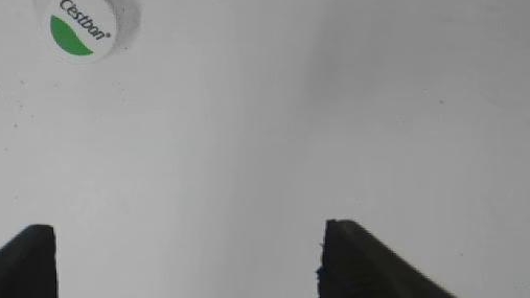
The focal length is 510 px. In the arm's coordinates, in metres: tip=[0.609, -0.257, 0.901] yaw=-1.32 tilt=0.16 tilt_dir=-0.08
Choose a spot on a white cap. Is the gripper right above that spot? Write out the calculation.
White cap: at (81, 26)
Spot straight below the gripper: (174, 139)
Error right in the image ~ -0.038 m
Error up in the image ~ 0.051 m
Image right, in the arm's axes = (cos(yaw), sin(yaw)) = (cos(-1.32), sin(-1.32)) = (0.248, -0.969)
Image up, in the arm's axes = (-sin(yaw), cos(yaw)) = (0.969, 0.248)
Move = error right * image right + error up * image up = -0.038 * (0.248, -0.969) + 0.051 * (0.969, 0.248) = (0.040, 0.049) m
New position = tip + move = (0.609, -0.257) + (0.040, 0.049) = (0.649, -0.208) m
Length of the move = sqrt(0.040**2 + 0.049**2) = 0.063 m
Lined up (within 0.02 m)? 0.063 >= 0.02, so no
